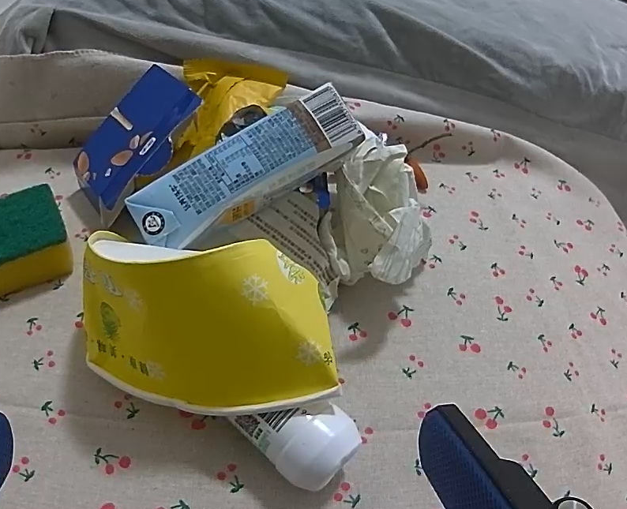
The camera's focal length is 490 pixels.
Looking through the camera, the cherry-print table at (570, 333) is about 28 centimeters away.
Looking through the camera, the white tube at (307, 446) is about 18 centimeters away.
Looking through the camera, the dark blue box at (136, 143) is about 28 centimeters away.
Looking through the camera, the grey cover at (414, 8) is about 39 centimeters away.
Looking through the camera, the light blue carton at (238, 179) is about 22 centimeters away.
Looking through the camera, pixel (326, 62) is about 36 centimeters away.
